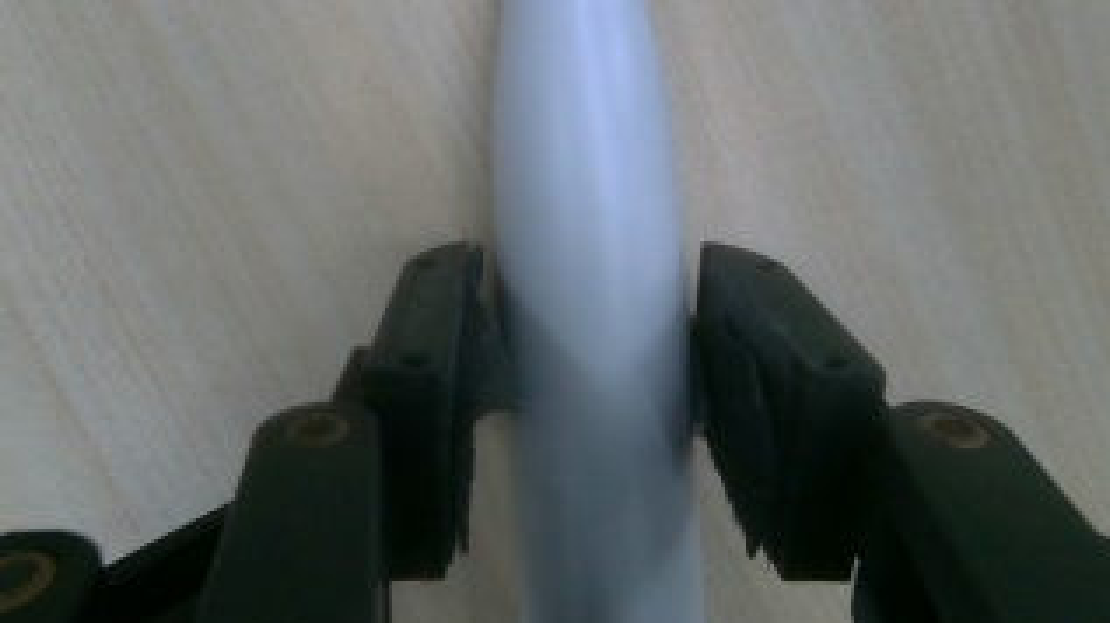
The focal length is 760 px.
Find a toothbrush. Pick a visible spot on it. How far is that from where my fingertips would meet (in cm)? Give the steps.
Where the fingertips would meet: pixel (577, 296), depth: about 11.2 cm
Toothbrush: pixel (583, 131), depth: about 8.4 cm
Forward = object depth - fingertip depth = 8.4 - 11.2 = -2.8 cm
Right of the fingertips: about -0.2 cm
Down from the fingertips: about -2.0 cm
Distance = sqrt(forward^2 + right^2 + down^2) = sqrt((-2.8)^2 + (-0.2)^2 + (-2.0)^2) = 3.4 cm
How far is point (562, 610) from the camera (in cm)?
9.1
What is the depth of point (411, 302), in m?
0.081
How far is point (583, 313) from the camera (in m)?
0.085
